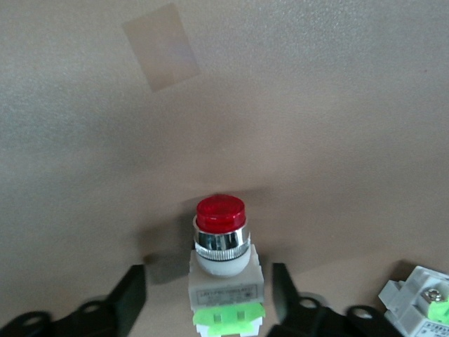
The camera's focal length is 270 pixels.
Query: Looking at this wrist-camera photo, should the end effector go up or down to be pointed right at the red button at (221, 271)? Reply in plain English.
Result: To face the red button at (221, 271) head-on, the arm should shift in its camera frame up.
Query: How far left/right must the TCP travel to sit in line with the red button at (221, 271)? Reply in plain English.
Result: For the fingers to line up with the red button at (221, 271), the hand should shift 0.3 in to the right.
